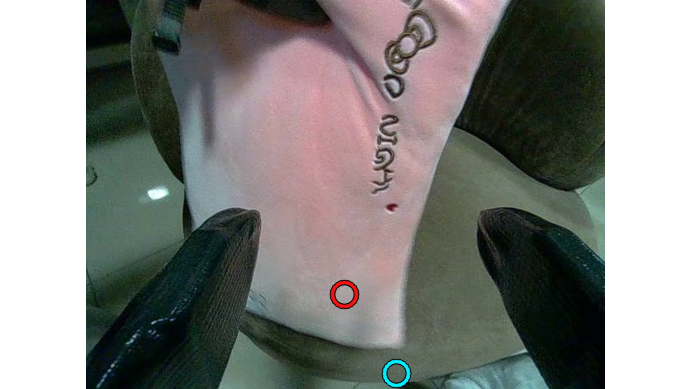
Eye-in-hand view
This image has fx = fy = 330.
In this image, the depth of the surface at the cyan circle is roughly 0.440 m.
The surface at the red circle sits 0.314 m from the camera.
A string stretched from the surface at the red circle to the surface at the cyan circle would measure 0.205 m.
